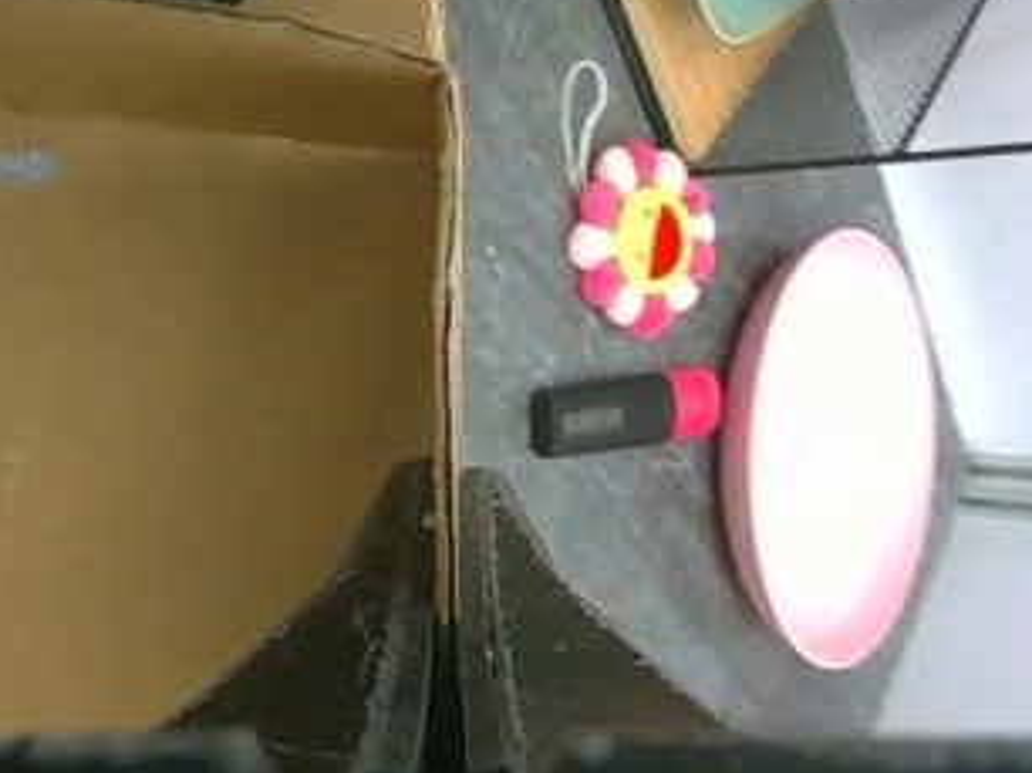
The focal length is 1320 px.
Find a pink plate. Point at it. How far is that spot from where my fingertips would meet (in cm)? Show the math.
Where the fingertips would meet: at (448, 488), depth ~ 14.9 cm
Pink plate: at (827, 450), depth ~ 62.8 cm
Ahead = object depth - fingertip depth = 62.8 - 14.9 = 47.9 cm
Right of the fingertips ~ 17.5 cm
Down from the fingertips ~ 4.9 cm
Total distance = sqrt(ahead**2 + right**2 + down**2) = sqrt(47.9**2 + 17.5**2 + 4.9**2) = 51.2 cm
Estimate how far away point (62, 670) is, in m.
0.185
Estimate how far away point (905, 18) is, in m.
0.597
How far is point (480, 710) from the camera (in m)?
0.080
